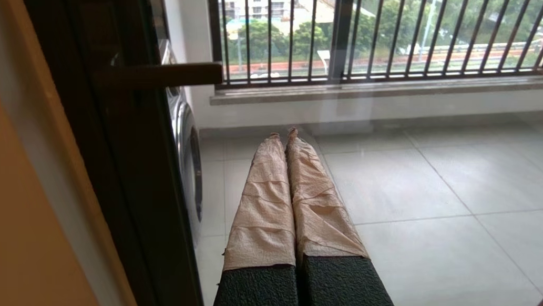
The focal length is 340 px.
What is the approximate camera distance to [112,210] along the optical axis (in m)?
0.302

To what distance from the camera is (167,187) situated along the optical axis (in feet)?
1.062

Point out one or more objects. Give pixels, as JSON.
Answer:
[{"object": "handle", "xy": [165, 75]}]

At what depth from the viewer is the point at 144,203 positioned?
319 mm

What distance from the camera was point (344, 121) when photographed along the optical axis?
2.544 metres

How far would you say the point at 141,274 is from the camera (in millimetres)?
358
